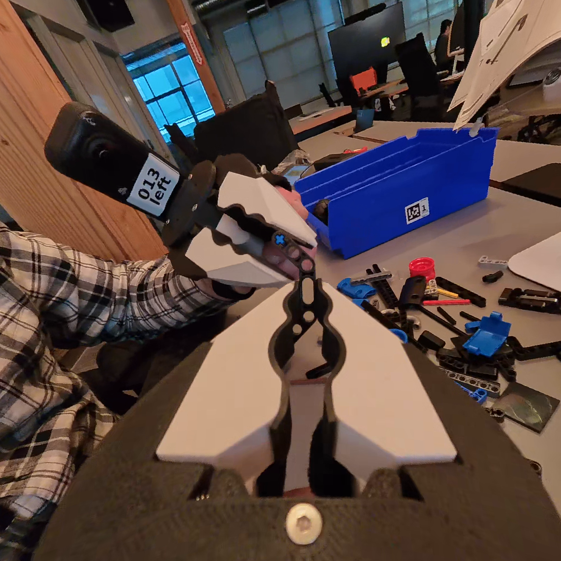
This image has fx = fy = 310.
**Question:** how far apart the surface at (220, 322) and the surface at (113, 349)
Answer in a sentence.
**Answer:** Between the surface at (220, 322) and the surface at (113, 349), the distance is 35 cm.

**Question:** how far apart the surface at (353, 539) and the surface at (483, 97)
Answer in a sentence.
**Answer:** Between the surface at (353, 539) and the surface at (483, 97), the distance is 38 cm.

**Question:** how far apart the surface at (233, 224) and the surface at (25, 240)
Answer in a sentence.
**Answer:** Between the surface at (233, 224) and the surface at (25, 240), the distance is 28 cm.

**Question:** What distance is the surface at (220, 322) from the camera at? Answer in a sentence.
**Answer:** From the lens, the surface at (220, 322) is about 45 cm away.

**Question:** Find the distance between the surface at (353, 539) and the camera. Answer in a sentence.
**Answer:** The surface at (353, 539) appears at a camera distance of 4 cm.

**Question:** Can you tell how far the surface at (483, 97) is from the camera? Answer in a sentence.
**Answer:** The camera is separated from the surface at (483, 97) by 30 cm.

